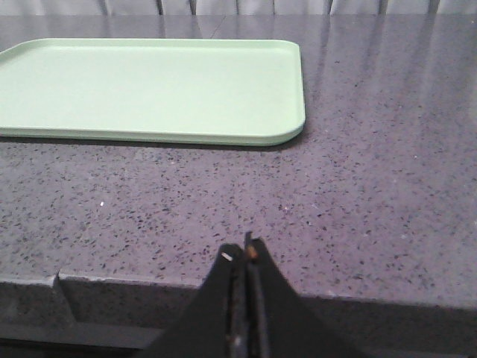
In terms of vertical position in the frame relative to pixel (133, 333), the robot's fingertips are further up.
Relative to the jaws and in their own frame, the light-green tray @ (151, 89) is 9.3 cm left, 1.5 cm up and 28.7 cm forward.
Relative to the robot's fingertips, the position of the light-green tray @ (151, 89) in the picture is higher.
